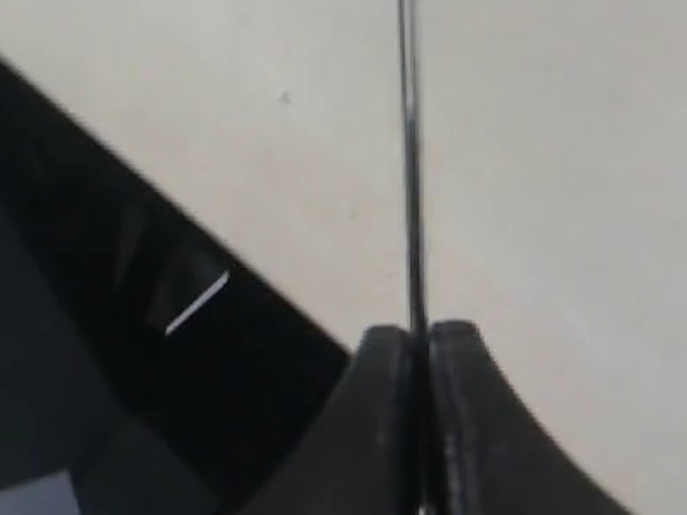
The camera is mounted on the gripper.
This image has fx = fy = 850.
When you look at this picture and think about how far things are from the camera, which would you say is nearer, the spot at (106, 412) or the spot at (497, 230)?

The nearer one is the spot at (497, 230).

what depth is the skewer at pixel (405, 94) at
Round it.

The camera is 0.22 m from the skewer at pixel (405, 94).

Measure the straight-line distance from the spot at (426, 438) to the skewer at pixel (405, 94). Round it.

The distance is about 0.12 m.

Find the distance between the spot at (371, 510) and the camera. Round it.

Somewhere near 0.08 m.

For this image, is the camera closer to the spot at (168, 498) or not, when compared with the spot at (132, 142)?

no

How far is the spot at (132, 142) from the spot at (371, 510)? Round it.

Close to 0.21 m.

For this image, is the camera closer to the spot at (191, 11) or not, when compared with the spot at (426, 438)?

no

